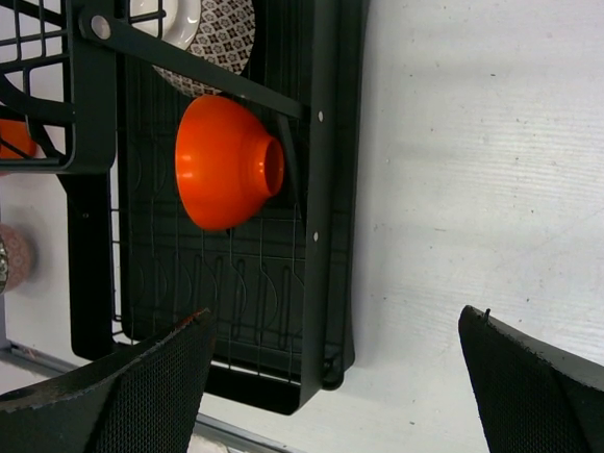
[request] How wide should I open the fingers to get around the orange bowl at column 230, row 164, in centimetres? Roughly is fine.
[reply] Roughly 9 cm.
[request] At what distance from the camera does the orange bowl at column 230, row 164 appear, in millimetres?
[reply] Somewhere near 305 mm.
